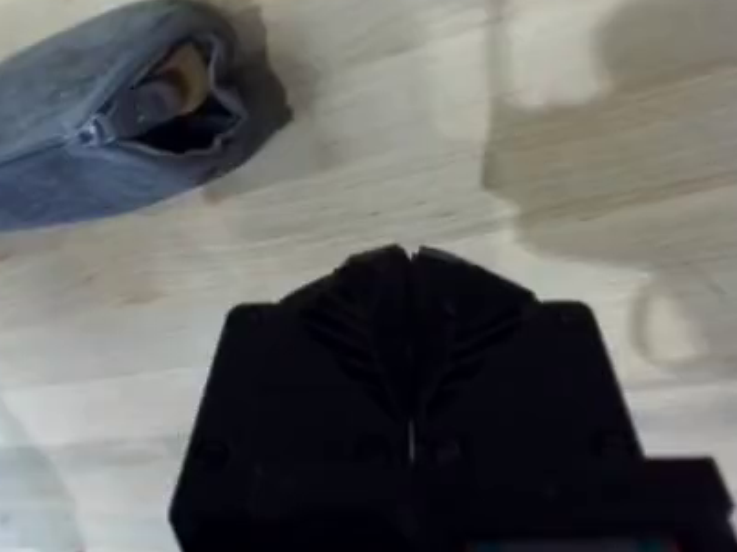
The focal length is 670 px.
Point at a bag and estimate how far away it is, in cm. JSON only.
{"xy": [50, 130], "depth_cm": 27.3}
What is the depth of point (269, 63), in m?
0.322
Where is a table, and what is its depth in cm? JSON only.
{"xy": [726, 174], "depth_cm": 27.1}
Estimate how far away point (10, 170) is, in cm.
28.9
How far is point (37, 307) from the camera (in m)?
0.434
